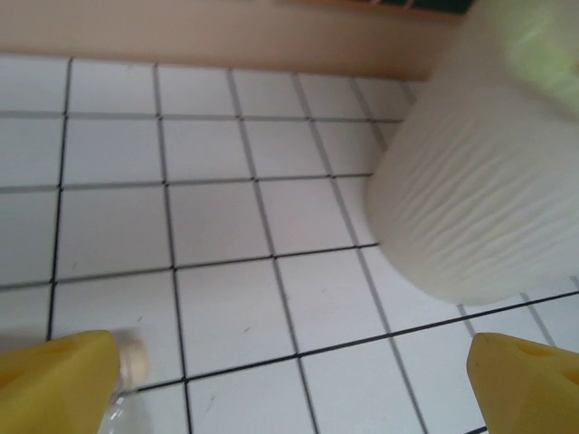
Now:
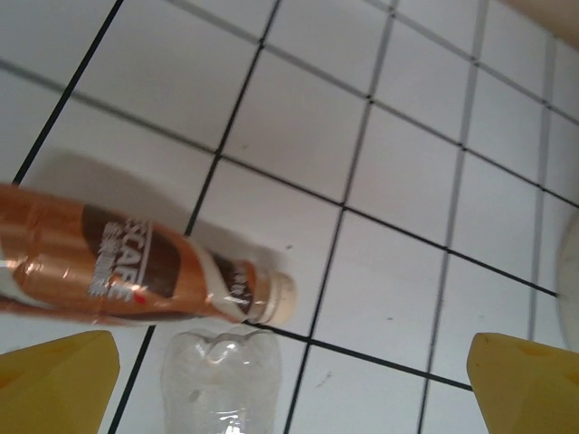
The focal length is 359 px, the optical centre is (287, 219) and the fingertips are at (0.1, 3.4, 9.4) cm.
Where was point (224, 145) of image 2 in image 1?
[55, 273]
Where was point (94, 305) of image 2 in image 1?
out of view
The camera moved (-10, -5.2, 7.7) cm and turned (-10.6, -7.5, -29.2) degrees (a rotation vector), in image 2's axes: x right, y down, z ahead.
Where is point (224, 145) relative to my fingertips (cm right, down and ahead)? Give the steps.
In image 1: (55, 273)
Lens distortion: small
Corrected for the turn = (55, 273) rotated by (10.6, 7.5, 29.2) degrees = (131, 105)
Parallax in x = 131 - 224 = -93 px
Pixels from centre = 131 - 287 = -156 px
Depth = (focal length · move right - pixels from centre · move ahead) / parallax = (359 · (-10) - (-156) · 7.7) / (-93) = (-3590 - (-1201.2)) / (-93) = -2388.8 / (-93) = 25.7 cm
Right of the camera = (x - centre x) · depth / focal length = (224 - 287) · 25.7 / 359 = -4.5 cm
Down from the camera = (y - centre y) · depth / focal length = (145 - 219) · 25.7 / 359 = -5.3 cm
Offset = (right, down, depth) - fingertips = (-4.5, -5.3, 25.7) - (0.1, 3.4, 9.4) = (-4.6, -8.7, 16.3) cm
Would closing now pinch that exact spot? no
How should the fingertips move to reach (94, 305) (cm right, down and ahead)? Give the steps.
In image 1: out of view, so can't triangulate
Estimated depth ≈ 15.9 cm
Right of the camera ≈ -8.7 cm
Down from the camera ≈ 3.9 cm
Offset = (right, down, depth) - fingertips = (-8.7, 3.9, 15.9) - (0.1, 3.4, 9.4) = (-8.8, 0.5, 6.5) cm
Would closing now pinch that exact spot? no
